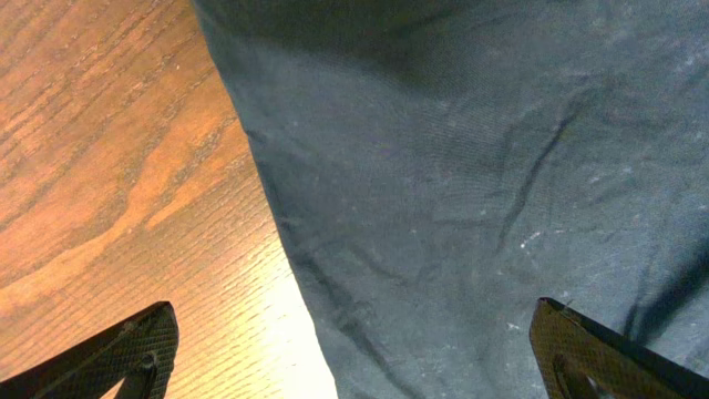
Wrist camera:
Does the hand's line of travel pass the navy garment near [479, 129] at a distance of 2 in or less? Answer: nope
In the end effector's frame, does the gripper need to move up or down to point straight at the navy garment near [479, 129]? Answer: up
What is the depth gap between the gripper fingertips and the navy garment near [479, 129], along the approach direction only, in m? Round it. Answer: 0.10
